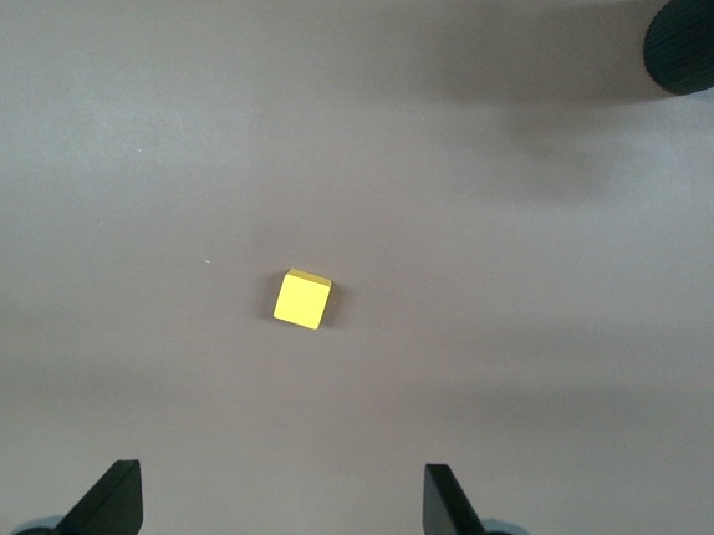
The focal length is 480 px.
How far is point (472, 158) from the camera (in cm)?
51.9
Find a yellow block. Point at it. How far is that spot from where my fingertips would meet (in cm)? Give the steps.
Where the fingertips would meet: pixel (287, 475), depth ≈ 16.4 cm
Yellow block: pixel (300, 305), depth ≈ 51.3 cm
Ahead = object depth - fingertip depth = 51.3 - 16.4 = 34.9 cm
Right of the fingertips ≈ -0.9 cm
Down from the fingertips ≈ -5.5 cm
Distance = sqrt(ahead^2 + right^2 + down^2) = sqrt(34.9^2 + (-0.9)^2 + (-5.5)^2) = 35.3 cm
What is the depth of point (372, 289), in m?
0.553
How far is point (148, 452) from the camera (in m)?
0.612
